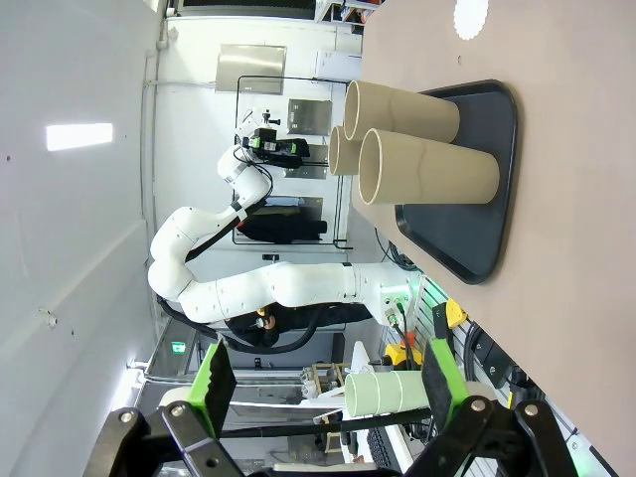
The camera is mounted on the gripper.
(1) Looking at this photo, what's the depth of the tray at [487, 239]?
Solution: 0.42 m
(2) What depth does the camera see the cups at [427, 179] at?
Solution: 0.37 m
(3) Pixel [52, 65] and pixel [211, 97]: which of them is farther from the lens?
Solution: pixel [211, 97]
(4) Pixel [46, 309] or pixel [232, 127]: which one is farther away from the camera?
Solution: pixel [232, 127]
(5) More than 3 m between the camera and pixel [34, 158]? Yes or no?
Solution: no
(6) Say the depth of pixel [160, 17].
Solution: 3.48 m
(7) How far from the camera would you say pixel [173, 363] is?
Solution: 3.98 m
(8) Estimate the true distance between the cups at [427, 179] and pixel [173, 363].
Solution: 4.35 m
